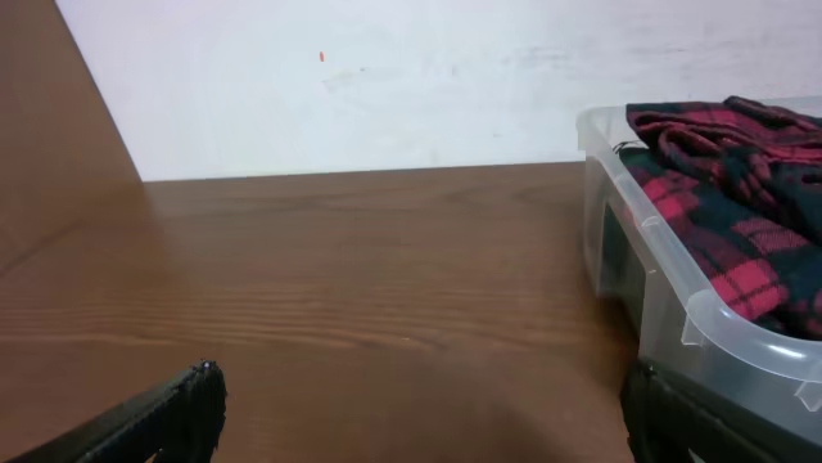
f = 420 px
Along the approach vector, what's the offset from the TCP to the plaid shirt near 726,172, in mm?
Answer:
163 mm
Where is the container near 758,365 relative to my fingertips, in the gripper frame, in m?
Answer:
right 0.113 m / down 0.026 m / forward 0.031 m
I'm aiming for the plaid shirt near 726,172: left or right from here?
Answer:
right
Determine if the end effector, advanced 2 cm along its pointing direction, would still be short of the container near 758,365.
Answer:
yes
